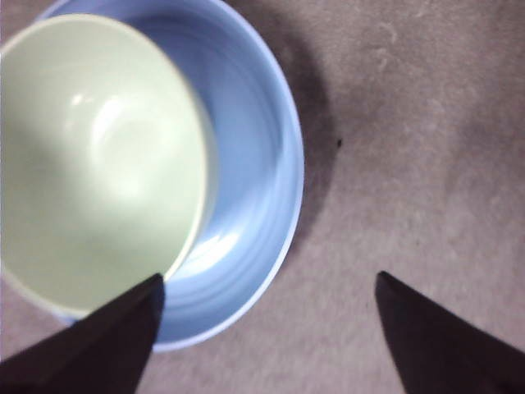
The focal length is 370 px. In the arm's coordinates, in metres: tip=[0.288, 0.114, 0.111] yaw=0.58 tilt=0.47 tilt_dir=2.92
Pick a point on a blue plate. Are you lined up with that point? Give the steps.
Blue plate: at (226, 61)
Going straight down, the gripper lands at: (320, 245)
Error right in the image ≈ -0.049 m
Error up in the image ≈ 0.099 m
Image right, in the arm's axes = (cos(yaw), sin(yaw)) = (cos(0.58), sin(0.58)) = (0.836, 0.548)
Image up, in the arm's axes = (-sin(yaw), cos(yaw)) = (-0.548, 0.836)
Move = error right * image right + error up * image up = -0.049 * (0.836, 0.548) + 0.099 * (-0.548, 0.836) = (-0.095, 0.056) m
Target = tip + move = (0.288, 0.114) + (-0.095, 0.056) = (0.193, 0.170) m
Distance to move = sqrt((-0.095)^2 + 0.056^2) = 0.110 m
Lined up (within 0.02 m)? 0.110 >= 0.02, so no
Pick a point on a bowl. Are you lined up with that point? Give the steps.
Bowl: at (110, 155)
Going straight down, the gripper lands at: (320, 245)
Error right in the image ≈ -0.126 m
Error up in the image ≈ 0.049 m
Image right, in the arm's axes = (cos(yaw), sin(yaw)) = (cos(0.58), sin(0.58)) = (0.836, 0.548)
Image up, in the arm's axes = (-sin(yaw), cos(yaw)) = (-0.548, 0.836)
Move = error right * image right + error up * image up = -0.126 * (0.836, 0.548) + 0.049 * (-0.548, 0.836) = (-0.132, -0.028) m
Target = tip + move = (0.288, 0.114) + (-0.132, -0.028) = (0.156, 0.086) m
Distance to move = sqrt((-0.132)^2 + (-0.028)^2) = 0.135 m
Lined up (within 0.02 m)? 0.135 >= 0.02, so no
